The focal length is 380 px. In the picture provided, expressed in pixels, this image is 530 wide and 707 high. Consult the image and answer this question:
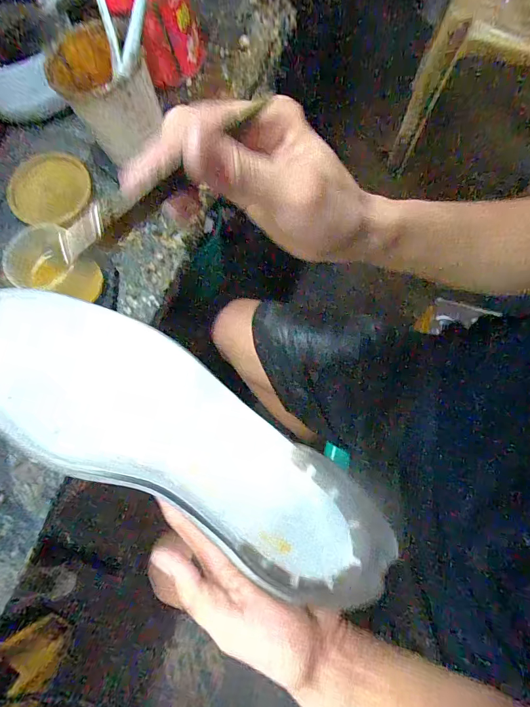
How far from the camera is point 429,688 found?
25.6 centimetres

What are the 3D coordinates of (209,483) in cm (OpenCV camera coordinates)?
(-3.7, 8.6, 25.0)

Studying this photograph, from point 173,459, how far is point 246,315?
1.080 ft

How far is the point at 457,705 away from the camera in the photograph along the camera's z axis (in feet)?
0.84

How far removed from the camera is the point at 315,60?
22.24 inches

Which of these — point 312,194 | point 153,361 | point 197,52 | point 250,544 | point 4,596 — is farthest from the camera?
point 197,52

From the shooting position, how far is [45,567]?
33.7cm

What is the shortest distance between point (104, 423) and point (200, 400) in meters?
0.07

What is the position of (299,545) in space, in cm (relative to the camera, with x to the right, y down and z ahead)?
(2.2, 12.5, 24.5)

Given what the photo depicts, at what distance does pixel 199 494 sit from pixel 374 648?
16.2cm

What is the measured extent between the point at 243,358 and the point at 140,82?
34.9 cm

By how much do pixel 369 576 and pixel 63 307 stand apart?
0.27 meters

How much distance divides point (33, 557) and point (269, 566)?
0.780 ft

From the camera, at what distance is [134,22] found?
0.34m

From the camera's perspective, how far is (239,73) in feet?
1.60

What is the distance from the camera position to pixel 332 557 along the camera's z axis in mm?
243

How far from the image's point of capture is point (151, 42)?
0.44m

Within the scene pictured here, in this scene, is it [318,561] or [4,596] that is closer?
[318,561]

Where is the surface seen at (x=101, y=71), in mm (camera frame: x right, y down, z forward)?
(-167, -288, 382)

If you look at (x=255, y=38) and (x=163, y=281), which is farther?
(x=255, y=38)

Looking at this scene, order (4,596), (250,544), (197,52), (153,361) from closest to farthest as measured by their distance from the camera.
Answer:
(250,544) < (153,361) < (4,596) < (197,52)

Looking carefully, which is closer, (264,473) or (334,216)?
(334,216)

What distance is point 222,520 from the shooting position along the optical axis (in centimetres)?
24.1
